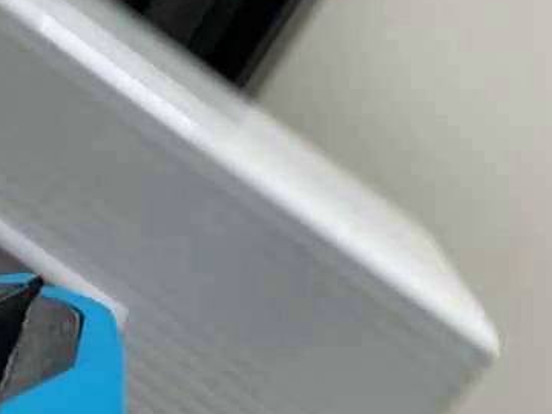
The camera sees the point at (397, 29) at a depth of 538 mm.
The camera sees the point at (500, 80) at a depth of 503 mm.
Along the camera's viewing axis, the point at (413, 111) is 525 mm out.
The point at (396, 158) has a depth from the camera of 525 mm.
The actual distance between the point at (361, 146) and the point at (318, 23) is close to 107 mm.
